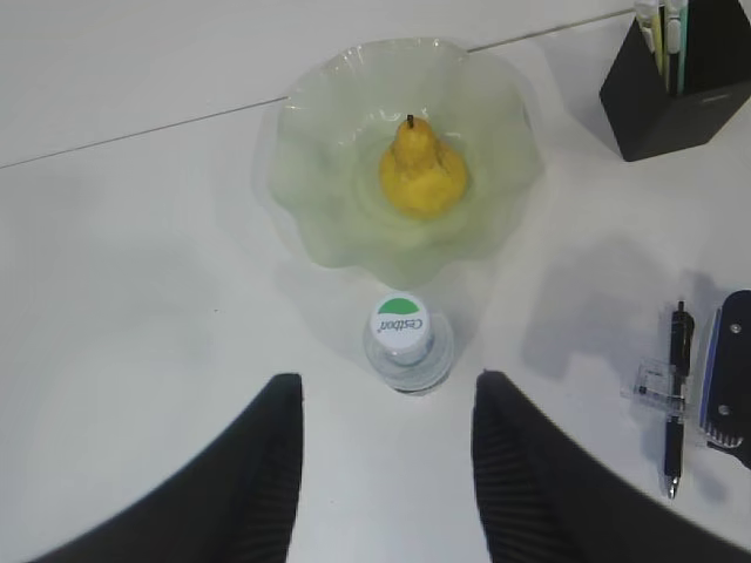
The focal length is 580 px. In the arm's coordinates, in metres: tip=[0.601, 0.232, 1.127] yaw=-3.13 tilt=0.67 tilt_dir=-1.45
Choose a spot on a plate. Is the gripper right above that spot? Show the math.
Plate: at (316, 199)
Going straight down, the gripper lands at: (419, 433)
Gap right in the image ≈ -0.084 m
Gap up in the image ≈ 0.190 m
Image right, in the arm's axes = (cos(yaw), sin(yaw)) = (cos(-3.13), sin(-3.13)) = (-1.000, -0.012)
Image up, in the arm's axes = (-sin(yaw), cos(yaw)) = (0.012, -1.000)
Move = gap right * image right + gap up * image up = -0.084 * (-1.000, -0.012) + 0.190 * (0.012, -1.000) = (0.086, -0.189) m
New position = tip + move = (0.601, 0.232) + (0.086, -0.189) = (0.687, 0.043) m
Distance to move = sqrt(0.086^2 + (-0.189)^2) = 0.208 m
Lined up (within 0.02 m)? 0.208 >= 0.02, so no
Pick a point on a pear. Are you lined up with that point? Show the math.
Pear: at (420, 176)
Going straight down, the gripper lands at: (419, 433)
Gap right in the image ≈ 0.005 m
Gap up in the image ≈ 0.190 m
Image right, in the arm's axes = (cos(yaw), sin(yaw)) = (cos(-3.13), sin(-3.13)) = (-1.000, -0.012)
Image up, in the arm's axes = (-sin(yaw), cos(yaw)) = (0.012, -1.000)
Move = gap right * image right + gap up * image up = 0.005 * (-1.000, -0.012) + 0.190 * (0.012, -1.000) = (-0.003, -0.190) m
New position = tip + move = (0.601, 0.232) + (-0.003, -0.190) = (0.598, 0.042) m
Distance to move = sqrt((-0.003)^2 + (-0.190)^2) = 0.190 m
Lined up (within 0.02 m)? 0.190 >= 0.02, so no
